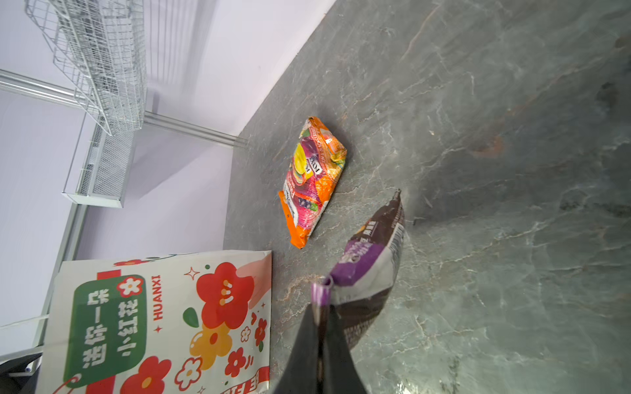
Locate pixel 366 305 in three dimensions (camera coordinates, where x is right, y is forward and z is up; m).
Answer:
(0.022, 0.103, -0.050)

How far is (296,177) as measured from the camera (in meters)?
0.306

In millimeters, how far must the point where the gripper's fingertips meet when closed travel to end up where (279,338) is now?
327

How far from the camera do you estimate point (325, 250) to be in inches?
11.53

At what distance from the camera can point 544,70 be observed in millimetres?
139

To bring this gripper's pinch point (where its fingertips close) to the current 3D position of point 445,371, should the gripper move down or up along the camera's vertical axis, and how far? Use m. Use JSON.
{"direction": "down", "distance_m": 0.073}

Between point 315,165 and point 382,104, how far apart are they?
10.1 cm

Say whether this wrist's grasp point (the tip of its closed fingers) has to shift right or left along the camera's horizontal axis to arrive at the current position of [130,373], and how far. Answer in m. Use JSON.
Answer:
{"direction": "left", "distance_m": 0.187}

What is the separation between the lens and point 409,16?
0.764ft

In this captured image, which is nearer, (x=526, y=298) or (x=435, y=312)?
(x=526, y=298)

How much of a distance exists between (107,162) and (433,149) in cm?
72.1

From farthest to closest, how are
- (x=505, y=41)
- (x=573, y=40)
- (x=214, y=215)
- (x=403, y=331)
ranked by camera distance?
(x=214, y=215), (x=403, y=331), (x=505, y=41), (x=573, y=40)

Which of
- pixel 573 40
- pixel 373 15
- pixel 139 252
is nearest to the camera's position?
pixel 573 40

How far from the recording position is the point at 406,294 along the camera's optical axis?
0.630 ft

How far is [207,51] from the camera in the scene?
1.688ft

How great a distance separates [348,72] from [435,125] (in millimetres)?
164

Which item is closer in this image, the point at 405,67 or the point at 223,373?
the point at 405,67

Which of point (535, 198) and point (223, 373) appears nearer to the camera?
point (535, 198)

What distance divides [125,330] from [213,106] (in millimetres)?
627

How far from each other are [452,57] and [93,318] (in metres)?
0.404

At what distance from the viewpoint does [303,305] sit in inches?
12.39

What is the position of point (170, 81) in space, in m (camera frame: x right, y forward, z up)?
(-0.409, 0.609, 0.280)

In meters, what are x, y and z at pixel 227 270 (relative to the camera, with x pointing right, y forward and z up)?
(-0.142, 0.344, -0.118)

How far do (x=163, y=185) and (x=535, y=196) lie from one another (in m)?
0.901

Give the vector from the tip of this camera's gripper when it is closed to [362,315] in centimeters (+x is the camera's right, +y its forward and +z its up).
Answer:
(2.1, 0.8, -0.4)

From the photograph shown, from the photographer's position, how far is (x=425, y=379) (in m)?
0.171

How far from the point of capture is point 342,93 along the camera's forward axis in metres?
0.314
